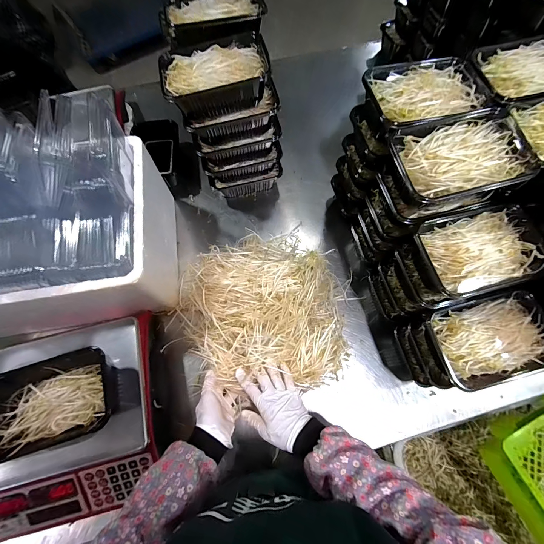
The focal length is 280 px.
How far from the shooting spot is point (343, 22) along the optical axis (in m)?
2.110

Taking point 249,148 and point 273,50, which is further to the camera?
point 273,50

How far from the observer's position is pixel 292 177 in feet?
2.447

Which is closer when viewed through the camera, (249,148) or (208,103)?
(208,103)

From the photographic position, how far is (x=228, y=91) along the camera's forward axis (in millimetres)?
465

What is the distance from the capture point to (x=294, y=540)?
0.247 metres

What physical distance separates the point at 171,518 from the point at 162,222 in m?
0.487

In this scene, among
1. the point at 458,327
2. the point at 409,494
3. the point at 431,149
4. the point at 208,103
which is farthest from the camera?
the point at 208,103

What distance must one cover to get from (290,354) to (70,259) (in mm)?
415

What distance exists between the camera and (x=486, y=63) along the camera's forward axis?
46.0 centimetres

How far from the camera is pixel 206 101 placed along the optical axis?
471 millimetres

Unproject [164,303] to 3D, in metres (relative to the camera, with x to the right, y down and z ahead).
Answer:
(-0.227, 0.066, 0.581)

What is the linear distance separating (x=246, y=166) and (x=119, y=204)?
28.9 centimetres

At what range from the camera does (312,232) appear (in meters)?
0.694

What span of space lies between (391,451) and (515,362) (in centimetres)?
47.2

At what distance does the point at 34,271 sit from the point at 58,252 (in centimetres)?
4.1

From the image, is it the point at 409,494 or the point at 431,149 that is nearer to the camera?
the point at 409,494

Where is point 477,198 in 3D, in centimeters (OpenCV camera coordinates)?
(33.5, -12.0, 44.9)

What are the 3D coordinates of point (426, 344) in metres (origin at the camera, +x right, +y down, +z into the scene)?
(0.268, 0.126, 0.480)

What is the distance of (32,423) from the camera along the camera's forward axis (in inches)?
16.34

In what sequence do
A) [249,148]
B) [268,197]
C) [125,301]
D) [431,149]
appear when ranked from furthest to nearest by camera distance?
1. [268,197]
2. [249,148]
3. [125,301]
4. [431,149]

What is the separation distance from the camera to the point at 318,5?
2054mm

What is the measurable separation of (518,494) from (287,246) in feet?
2.577
